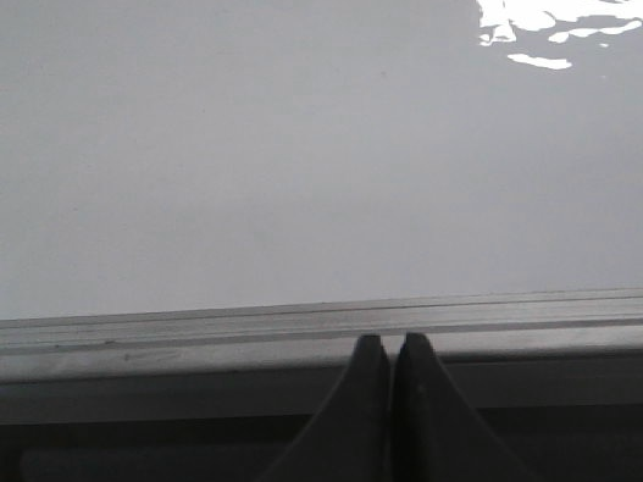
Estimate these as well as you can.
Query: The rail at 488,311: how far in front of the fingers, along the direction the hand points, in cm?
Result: 7.4 centimetres from the fingertips.
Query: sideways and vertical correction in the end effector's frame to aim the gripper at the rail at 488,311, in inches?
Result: The gripper should go 1.3 inches right and 1.1 inches down.
